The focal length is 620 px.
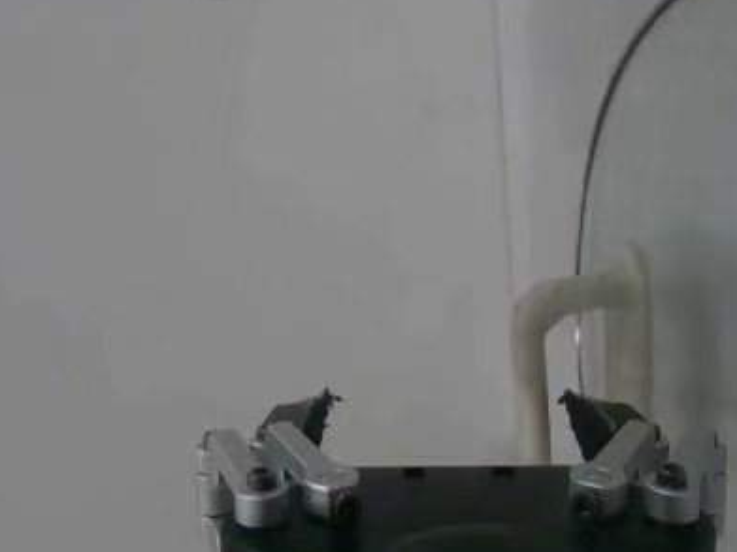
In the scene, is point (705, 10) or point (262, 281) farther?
point (262, 281)

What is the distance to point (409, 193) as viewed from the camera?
0.555 meters

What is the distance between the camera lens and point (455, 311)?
565mm

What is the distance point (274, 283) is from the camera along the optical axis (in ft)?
1.840

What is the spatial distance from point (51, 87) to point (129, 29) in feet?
0.271

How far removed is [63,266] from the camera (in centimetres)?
55.5

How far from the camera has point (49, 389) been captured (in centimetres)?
55.9

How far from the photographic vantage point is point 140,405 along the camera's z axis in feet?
1.832

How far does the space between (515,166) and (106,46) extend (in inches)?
14.47

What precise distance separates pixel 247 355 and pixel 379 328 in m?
0.119

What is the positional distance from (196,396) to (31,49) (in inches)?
13.00

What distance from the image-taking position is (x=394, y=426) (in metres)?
0.566

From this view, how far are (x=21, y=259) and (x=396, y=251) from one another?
32.3 cm

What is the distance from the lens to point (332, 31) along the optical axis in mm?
545

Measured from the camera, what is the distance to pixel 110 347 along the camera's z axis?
0.559m

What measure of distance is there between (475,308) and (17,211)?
40.8cm

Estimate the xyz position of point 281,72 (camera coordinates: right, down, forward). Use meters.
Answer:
(-0.075, -0.179, 0.551)

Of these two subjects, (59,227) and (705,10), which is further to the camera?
(59,227)

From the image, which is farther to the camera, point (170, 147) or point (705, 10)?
point (170, 147)

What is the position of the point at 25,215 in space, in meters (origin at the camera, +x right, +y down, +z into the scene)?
(-0.293, -0.052, 0.552)

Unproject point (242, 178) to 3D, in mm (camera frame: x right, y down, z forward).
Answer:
(-109, -85, 551)
